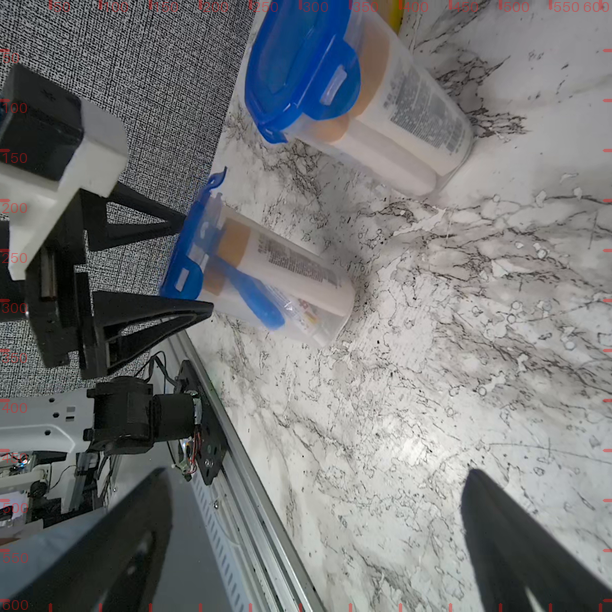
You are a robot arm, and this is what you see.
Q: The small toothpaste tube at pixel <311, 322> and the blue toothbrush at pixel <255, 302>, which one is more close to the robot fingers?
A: the blue toothbrush
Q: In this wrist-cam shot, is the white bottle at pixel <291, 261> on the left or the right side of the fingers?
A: left
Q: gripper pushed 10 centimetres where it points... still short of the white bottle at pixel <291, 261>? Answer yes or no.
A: yes
